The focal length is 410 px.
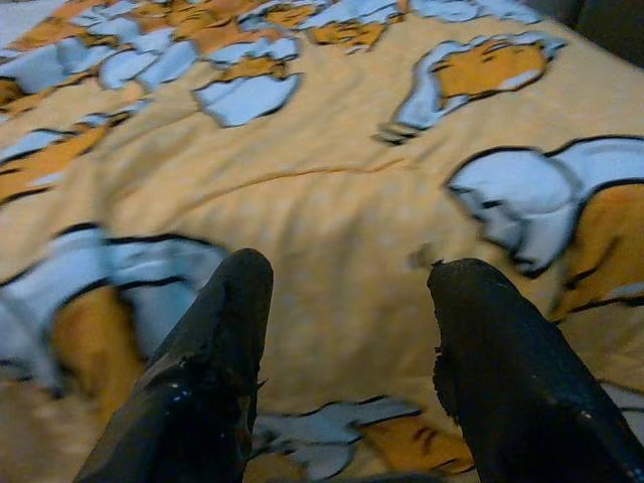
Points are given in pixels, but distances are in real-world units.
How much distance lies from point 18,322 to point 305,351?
0.729ft

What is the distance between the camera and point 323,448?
1.533ft

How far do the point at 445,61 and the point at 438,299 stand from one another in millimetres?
439

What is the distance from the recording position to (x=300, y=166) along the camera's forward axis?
35.0 cm

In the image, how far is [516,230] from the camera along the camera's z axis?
1.050 feet

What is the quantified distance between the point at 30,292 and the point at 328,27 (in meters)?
0.51

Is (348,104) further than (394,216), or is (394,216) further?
(348,104)

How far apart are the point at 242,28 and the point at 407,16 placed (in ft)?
0.87

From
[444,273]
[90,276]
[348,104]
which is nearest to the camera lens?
[444,273]

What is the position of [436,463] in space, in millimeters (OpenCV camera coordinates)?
(132, 260, 465)

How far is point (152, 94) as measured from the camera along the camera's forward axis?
0.49m

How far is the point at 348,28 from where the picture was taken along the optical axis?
0.59 metres

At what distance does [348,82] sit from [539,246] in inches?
10.75

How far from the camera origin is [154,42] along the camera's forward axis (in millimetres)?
653

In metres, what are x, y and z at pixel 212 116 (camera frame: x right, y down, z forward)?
(-0.118, -0.131, 0.440)

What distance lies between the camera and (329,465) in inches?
19.29

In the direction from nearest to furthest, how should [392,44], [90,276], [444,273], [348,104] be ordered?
[444,273] < [90,276] < [348,104] < [392,44]

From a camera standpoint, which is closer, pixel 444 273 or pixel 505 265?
pixel 444 273

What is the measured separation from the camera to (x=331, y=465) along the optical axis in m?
0.49

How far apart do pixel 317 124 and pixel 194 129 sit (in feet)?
0.42

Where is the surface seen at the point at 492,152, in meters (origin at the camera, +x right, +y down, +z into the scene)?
(0.146, -0.072, 0.345)

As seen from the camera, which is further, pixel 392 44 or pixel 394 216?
pixel 392 44

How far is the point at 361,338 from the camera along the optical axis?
0.35m
